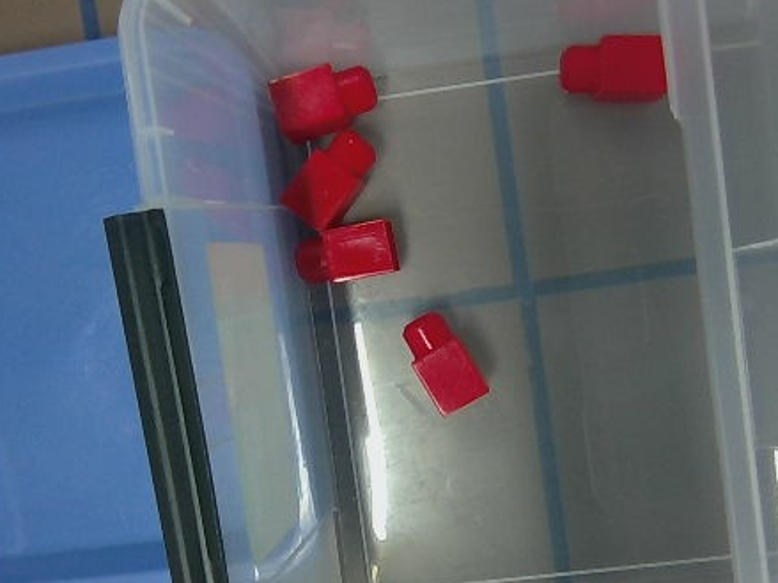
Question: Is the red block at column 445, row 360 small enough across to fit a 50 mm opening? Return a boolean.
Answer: True

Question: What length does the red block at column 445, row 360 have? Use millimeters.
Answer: 57 mm

